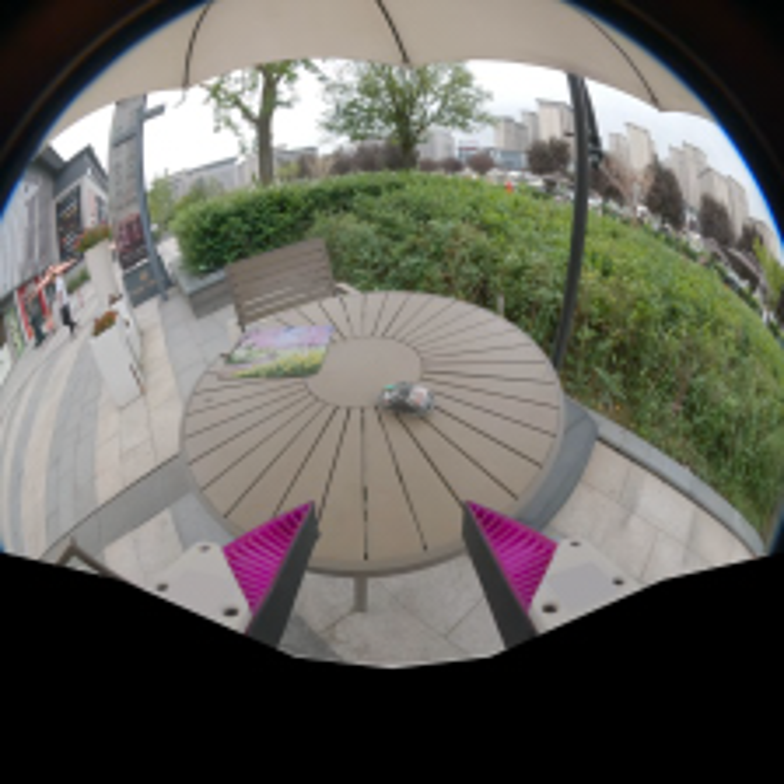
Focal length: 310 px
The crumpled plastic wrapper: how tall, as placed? ~3.6 cm
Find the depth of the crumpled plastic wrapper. ~53.4 cm
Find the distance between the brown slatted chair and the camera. ~132.2 cm
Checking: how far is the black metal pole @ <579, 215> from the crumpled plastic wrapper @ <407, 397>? ~86.1 cm
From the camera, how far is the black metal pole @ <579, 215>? ~74.1 cm
